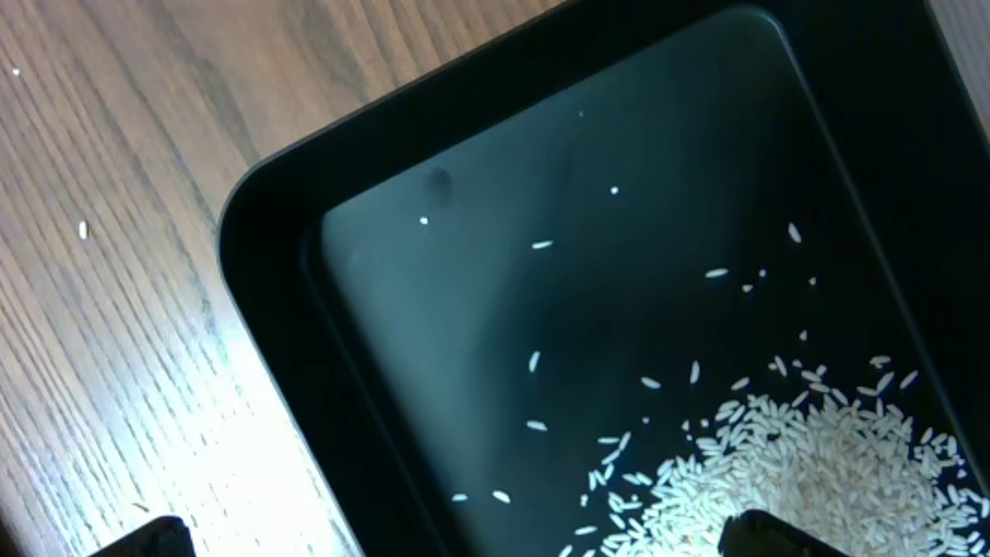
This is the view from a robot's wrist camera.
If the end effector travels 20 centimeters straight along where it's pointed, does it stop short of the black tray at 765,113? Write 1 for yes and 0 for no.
0
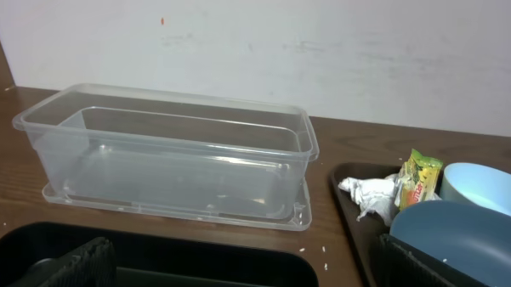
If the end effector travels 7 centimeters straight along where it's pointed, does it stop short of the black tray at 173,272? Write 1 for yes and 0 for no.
1
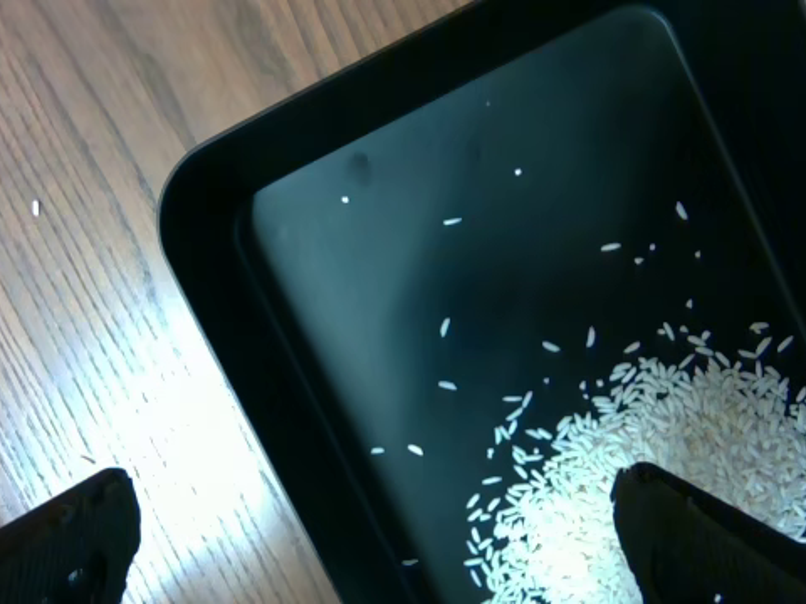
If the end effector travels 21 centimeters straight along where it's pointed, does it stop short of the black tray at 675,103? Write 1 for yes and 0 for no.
0
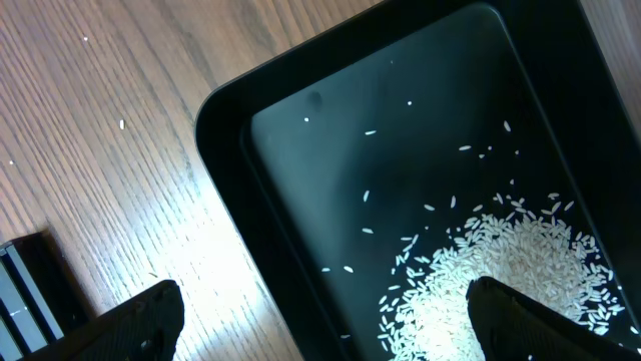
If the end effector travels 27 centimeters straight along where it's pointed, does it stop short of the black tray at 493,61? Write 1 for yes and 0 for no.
0
